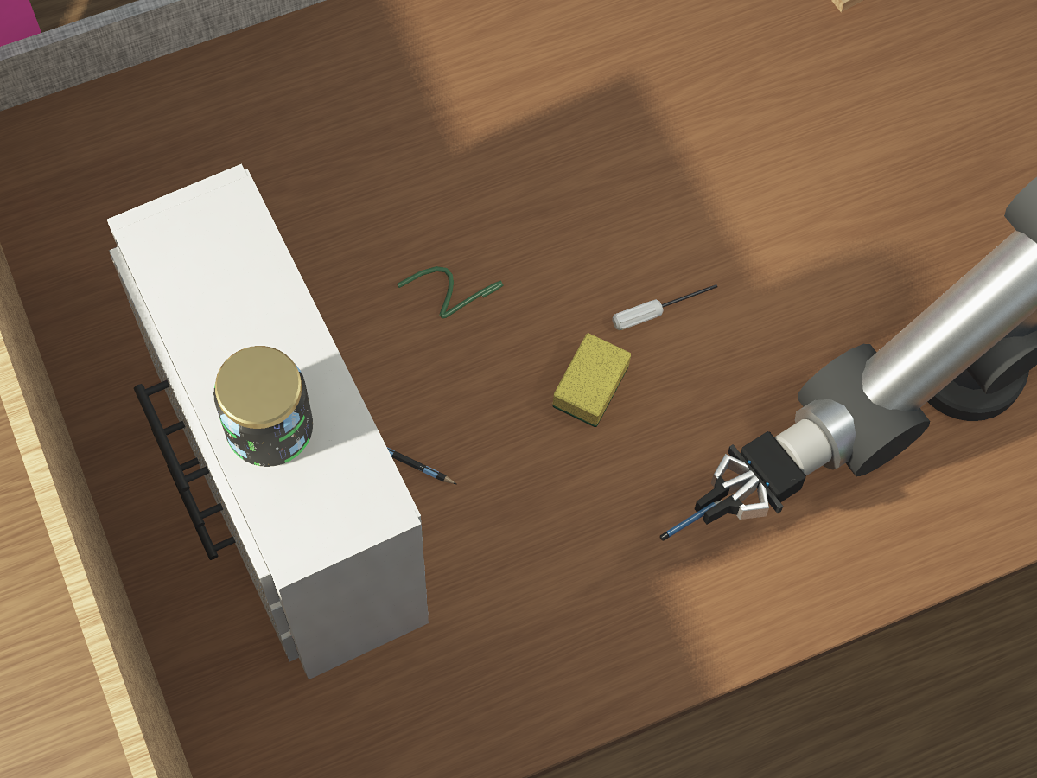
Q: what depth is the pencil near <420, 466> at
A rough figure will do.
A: 2.3 m
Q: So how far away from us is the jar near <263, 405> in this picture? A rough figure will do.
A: 1.8 m
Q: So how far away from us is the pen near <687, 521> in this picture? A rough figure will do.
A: 2.2 m
